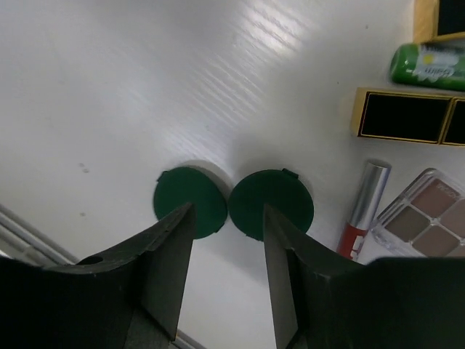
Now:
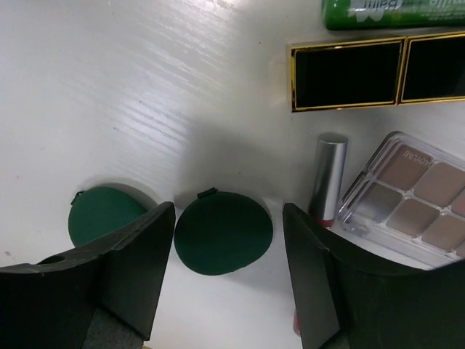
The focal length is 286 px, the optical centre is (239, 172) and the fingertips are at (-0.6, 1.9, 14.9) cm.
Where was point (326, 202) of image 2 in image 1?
[364, 215]
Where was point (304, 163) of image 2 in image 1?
[352, 179]
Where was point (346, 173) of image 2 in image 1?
[386, 195]
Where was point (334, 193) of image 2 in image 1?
[372, 209]
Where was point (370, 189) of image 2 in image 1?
[403, 211]
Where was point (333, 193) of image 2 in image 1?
[371, 209]
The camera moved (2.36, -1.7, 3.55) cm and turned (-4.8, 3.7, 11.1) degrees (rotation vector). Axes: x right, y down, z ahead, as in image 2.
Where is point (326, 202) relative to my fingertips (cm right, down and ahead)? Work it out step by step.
Match in image 1: (364, 215)
Lens distortion: small
With the camera's turn undone = (364, 215) rotated by (4.8, -3.7, -11.1) degrees = (345, 168)
Shift in y = 168 − 202 = -34 px
Pixels from centre = 168 − 172 = -4 px
Depth = (focal length × move down − pixels from centre × move ahead) / shift = (286 × (-1.7) − (-4) × 3.55) / (-34) = (-486.2 − (-14.2)) / (-34) = -472 / (-34) = 13.9 cm
Right of the camera = (x − centre x) × depth / focal length = (326 − 239) × 13.9 / 286 = 4.2 cm
Down from the camera = (y − centre y) × depth / focal length = (202 − 172) × 13.9 / 286 = 1.5 cm
From the fingertips = (right, down, depth) − fingertips = (4.2, 1.5, 13.9) − (-0.6, 1.9, 14.9) = (4.8, -0.4, -1.0) cm
If I closed now, would that point be between the fingertips? maybe
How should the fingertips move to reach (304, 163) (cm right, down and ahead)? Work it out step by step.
Match in image 1: (352, 179)
Lens distortion: small
With the camera's turn undone = (352, 179) rotated by (4.8, -3.7, -11.1) degrees = (329, 136)
Shift in y = 136 − 163 = -27 px
Pixels from centre = 136 − 172 = -36 px
Depth = (focal length × move down − pixels from centre × move ahead) / shift = (286 × (-1.7) − (-36) × 3.55) / (-27) = (-486.2 − (-127.8)) / (-27) = -358.4 / (-27) = 13.3 cm
Right of the camera = (x − centre x) × depth / focal length = (304 − 239) × 13.3 / 286 = 3.0 cm
Down from the camera = (y − centre y) × depth / focal length = (163 − 172) × 13.3 / 286 = -0.4 cm
From the fingertips = (right, down, depth) − fingertips = (3.0, -0.4, 13.3) − (-0.6, 1.9, 14.9) = (3.6, -2.3, -1.6) cm
If I closed now, would that point be between the fingertips? no
